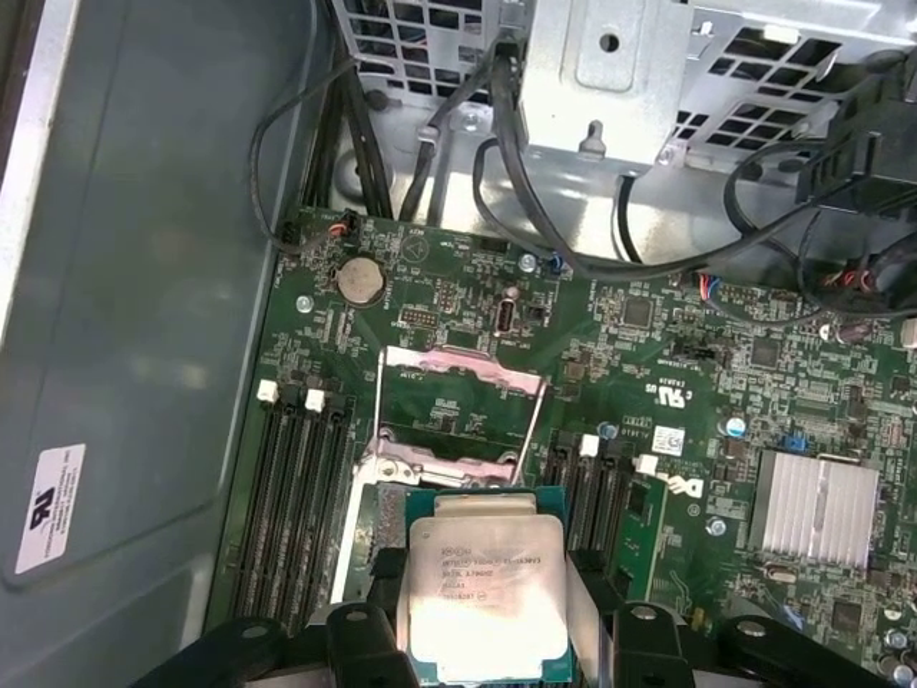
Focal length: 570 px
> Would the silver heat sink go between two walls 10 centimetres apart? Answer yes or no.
yes
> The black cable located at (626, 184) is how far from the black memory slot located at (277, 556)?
Best guess: 23 centimetres.
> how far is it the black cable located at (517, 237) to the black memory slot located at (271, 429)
Looks like 14 centimetres.
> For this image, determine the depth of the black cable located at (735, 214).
24 centimetres or so.
